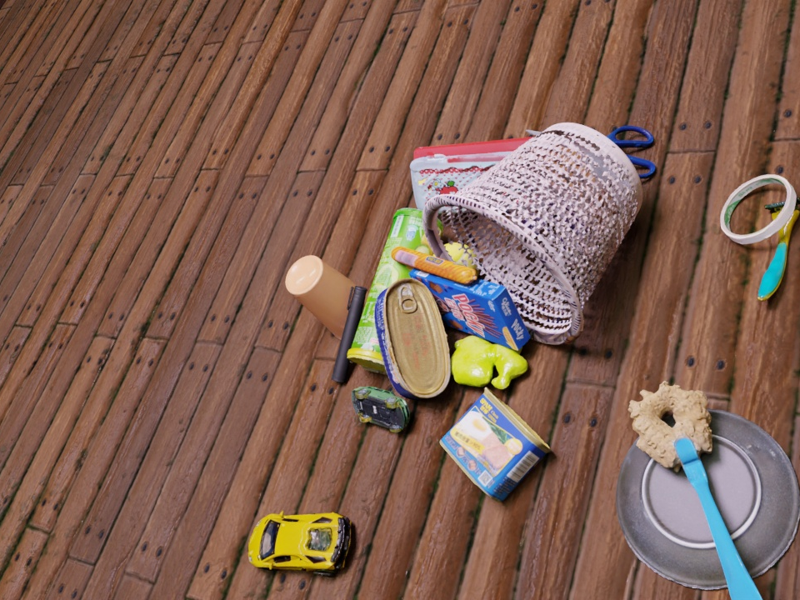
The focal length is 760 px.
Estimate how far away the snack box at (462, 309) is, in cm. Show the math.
Endpoints: (410, 270), (529, 340)
True size ~ 16.7 cm
Size in pixels = sqrt((529 - 410)**2 + (340 - 270)**2) = 138 px
Distance = focal length * true size / size in pixels = 760 * 16.7 / 138 = 92.0 cm
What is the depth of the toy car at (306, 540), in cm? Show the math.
Endpoints: (250, 536), (350, 546)
True size ~ 12.1 cm
Size in pixels = sqrt((350 - 250)**2 + (546 - 536)**2) = 100 px
Distance = focal length * true size / size in pixels = 760 * 12.1 / 100 = 92.0 cm
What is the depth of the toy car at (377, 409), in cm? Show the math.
Endpoints: (351, 398), (409, 418)
True size ~ 7.6 cm
Size in pixels = sqrt((409 - 351)**2 + (418 - 398)**2) = 61 px
Distance = focal length * true size / size in pixels = 760 * 7.6 / 61 = 94.7 cm
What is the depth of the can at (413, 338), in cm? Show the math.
Endpoints: (400, 279), (425, 398)
True size ~ 15.0 cm
Size in pixels = sqrt((425 - 400)**2 + (398 - 279)**2) = 122 px
Distance = focal length * true size / size in pixels = 760 * 15.0 / 122 = 93.4 cm
